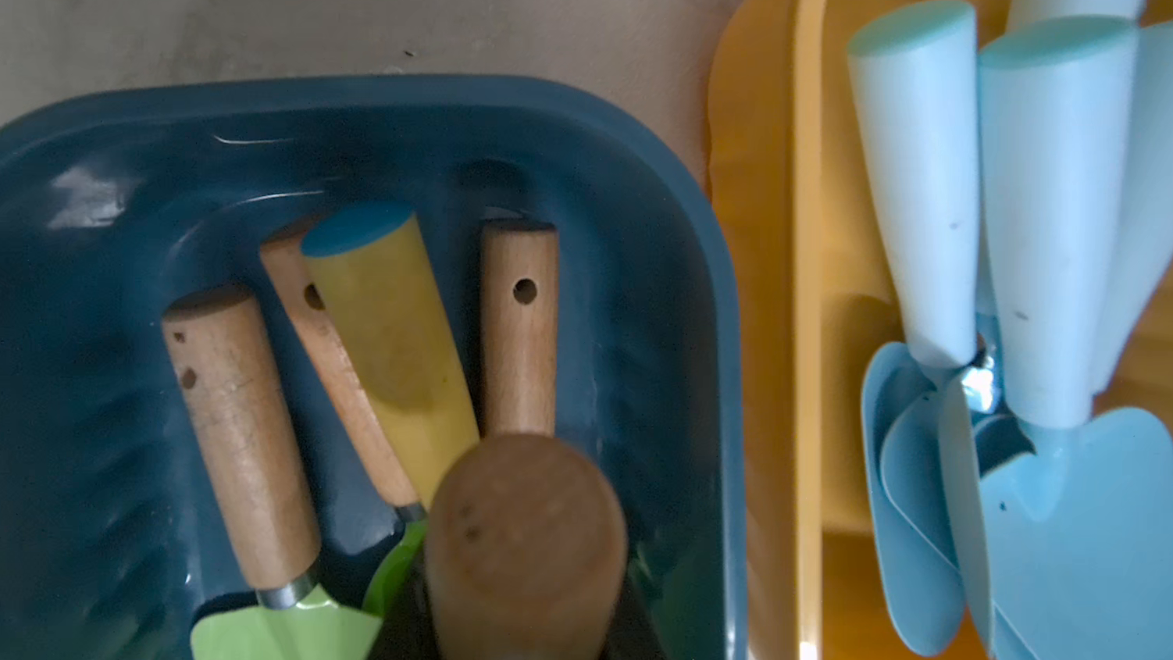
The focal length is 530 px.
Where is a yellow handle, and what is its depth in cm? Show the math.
Location: (362, 251)
Edges: (356, 370), (450, 332)
Size in the image = sqrt((450 - 356)^2 + (370 - 332)^2) = 101 px
Actual size: about 2.2 cm
Distance = focal length * actual size / size in the image = 530 * 2.2 / 101 = 11.5 cm
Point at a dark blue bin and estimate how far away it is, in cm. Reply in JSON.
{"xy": [118, 202], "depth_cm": 12.4}
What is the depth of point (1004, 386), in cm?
15.2
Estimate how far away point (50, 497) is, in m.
0.119
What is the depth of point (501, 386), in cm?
14.4
